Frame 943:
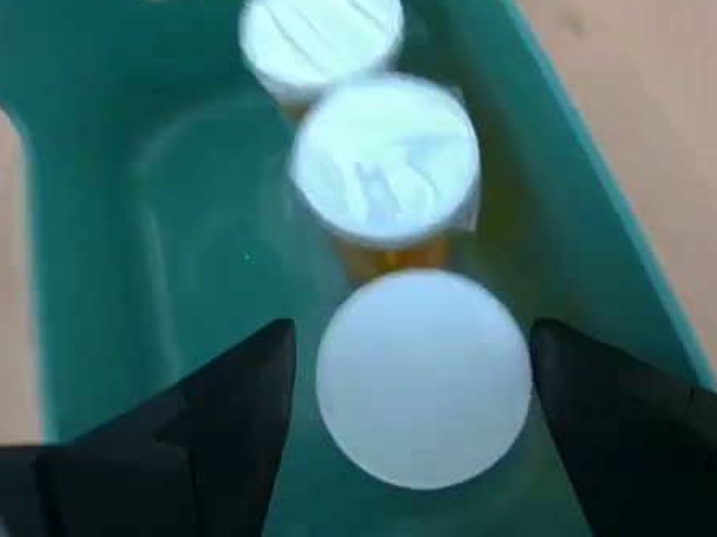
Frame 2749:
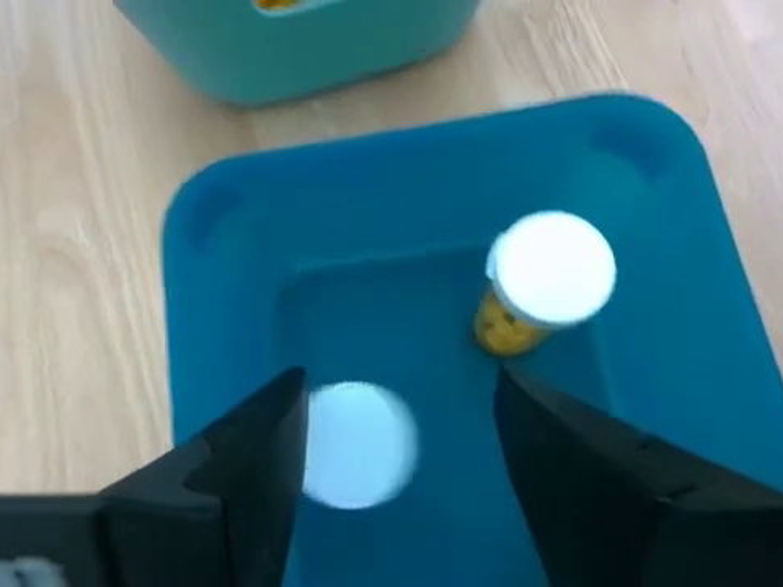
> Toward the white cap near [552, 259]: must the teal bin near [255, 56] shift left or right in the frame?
right
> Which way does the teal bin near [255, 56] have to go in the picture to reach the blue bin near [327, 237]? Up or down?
down
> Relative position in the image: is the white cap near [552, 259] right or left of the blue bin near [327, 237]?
right
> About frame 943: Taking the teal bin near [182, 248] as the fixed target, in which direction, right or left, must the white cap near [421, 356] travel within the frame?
left
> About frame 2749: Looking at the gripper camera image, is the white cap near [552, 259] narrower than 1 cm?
No.
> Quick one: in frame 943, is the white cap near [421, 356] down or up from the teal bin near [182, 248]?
down
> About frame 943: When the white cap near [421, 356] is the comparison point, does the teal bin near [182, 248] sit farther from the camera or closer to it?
farther
